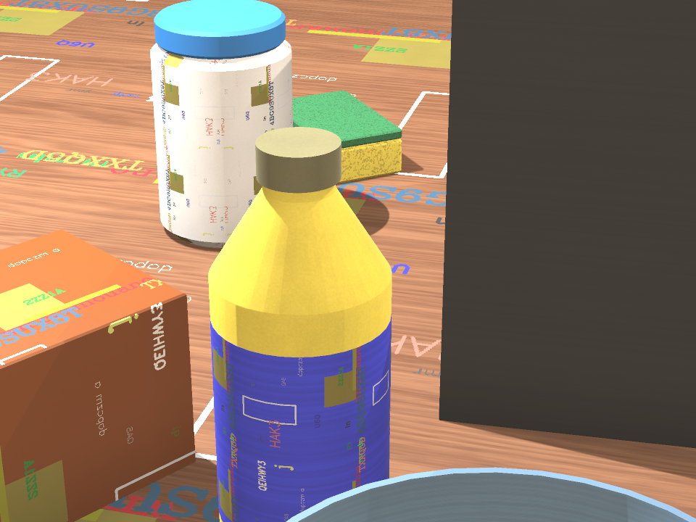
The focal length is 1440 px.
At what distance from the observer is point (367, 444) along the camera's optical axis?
20.75 inches

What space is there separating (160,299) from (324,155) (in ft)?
0.398

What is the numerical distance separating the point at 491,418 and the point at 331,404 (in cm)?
15.2

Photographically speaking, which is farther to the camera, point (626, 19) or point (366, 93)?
point (366, 93)

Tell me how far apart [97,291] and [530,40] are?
200mm

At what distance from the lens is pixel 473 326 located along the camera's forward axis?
0.625m

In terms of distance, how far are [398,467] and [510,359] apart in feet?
0.225

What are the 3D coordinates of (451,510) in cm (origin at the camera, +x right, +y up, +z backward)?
(3.5, -8.4, -48.3)

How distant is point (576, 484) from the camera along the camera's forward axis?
1.560 feet

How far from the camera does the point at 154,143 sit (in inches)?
37.92

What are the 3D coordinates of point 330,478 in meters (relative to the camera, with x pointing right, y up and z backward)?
(-0.006, -0.079, -0.523)

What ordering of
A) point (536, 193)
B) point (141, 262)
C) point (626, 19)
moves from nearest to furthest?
point (626, 19) → point (536, 193) → point (141, 262)

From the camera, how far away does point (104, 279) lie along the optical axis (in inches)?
23.37

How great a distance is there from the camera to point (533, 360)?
2.054 ft

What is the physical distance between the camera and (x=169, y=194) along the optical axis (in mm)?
809

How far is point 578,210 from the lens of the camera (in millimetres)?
592

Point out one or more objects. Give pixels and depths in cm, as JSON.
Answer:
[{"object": "jar", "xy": [215, 109], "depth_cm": 77.3}]
